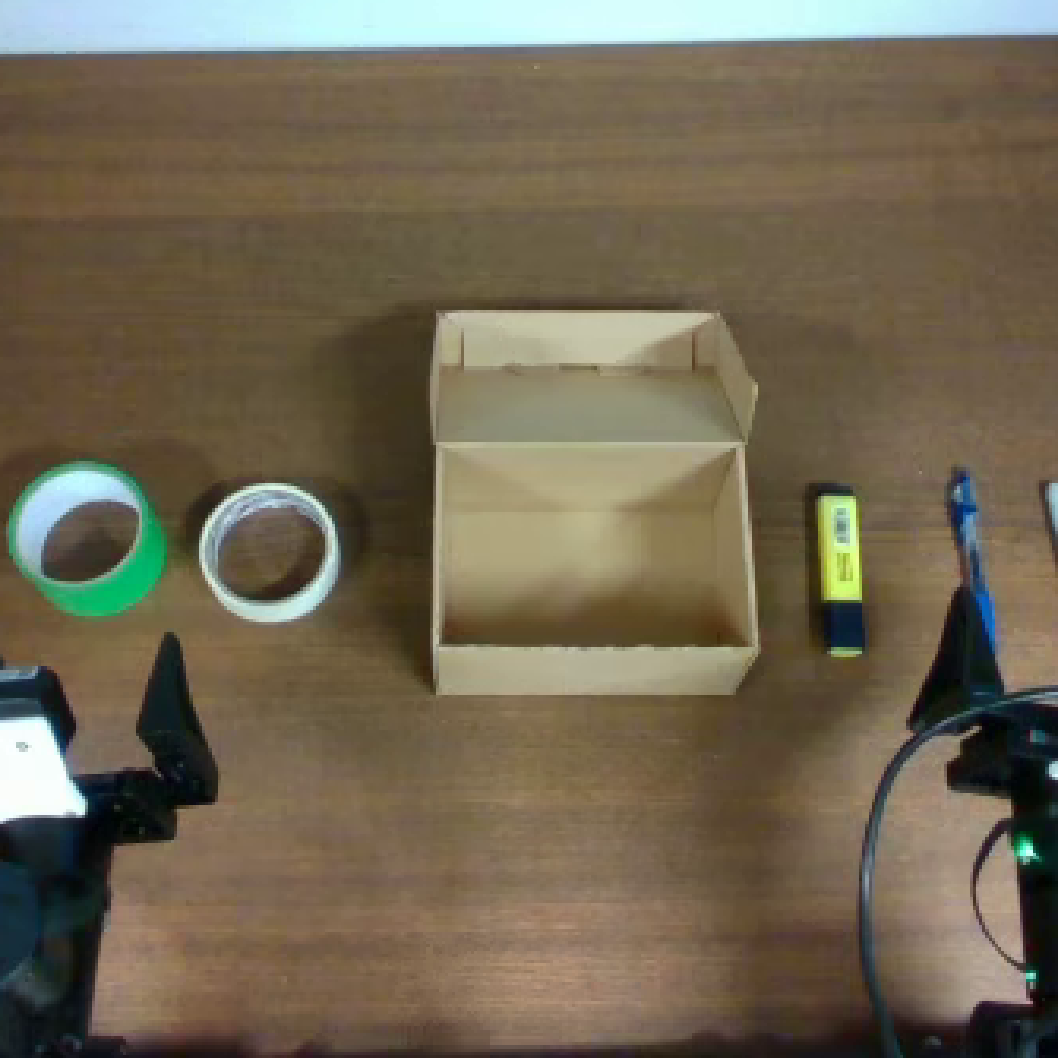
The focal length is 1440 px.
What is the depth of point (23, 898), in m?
0.59
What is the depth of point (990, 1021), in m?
0.71
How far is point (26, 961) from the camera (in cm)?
58.4
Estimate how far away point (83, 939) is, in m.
0.67
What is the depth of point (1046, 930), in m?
0.67
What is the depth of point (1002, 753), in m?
0.69
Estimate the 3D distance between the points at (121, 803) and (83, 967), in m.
0.08
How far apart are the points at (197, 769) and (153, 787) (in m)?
0.03
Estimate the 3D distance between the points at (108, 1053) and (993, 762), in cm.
45.3
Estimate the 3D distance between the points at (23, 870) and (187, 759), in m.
0.12
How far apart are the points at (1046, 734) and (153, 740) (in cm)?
43.2
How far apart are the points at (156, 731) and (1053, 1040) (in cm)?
44.3
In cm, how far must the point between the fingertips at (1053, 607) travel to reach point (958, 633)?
5.8
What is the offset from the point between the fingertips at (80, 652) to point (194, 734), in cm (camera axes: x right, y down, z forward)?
6.6, 4.0, -2.3
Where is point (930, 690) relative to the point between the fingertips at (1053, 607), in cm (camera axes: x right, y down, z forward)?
-7.2, 4.1, -1.9
